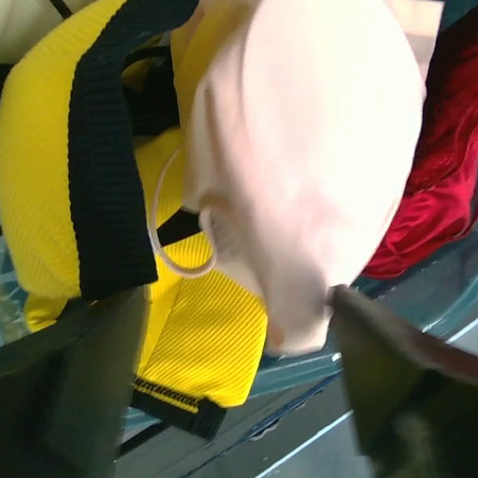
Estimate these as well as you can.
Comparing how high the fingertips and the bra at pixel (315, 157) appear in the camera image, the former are lower.
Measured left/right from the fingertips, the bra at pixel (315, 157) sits 1 in to the right.
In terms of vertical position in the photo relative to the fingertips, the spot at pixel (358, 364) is further down.
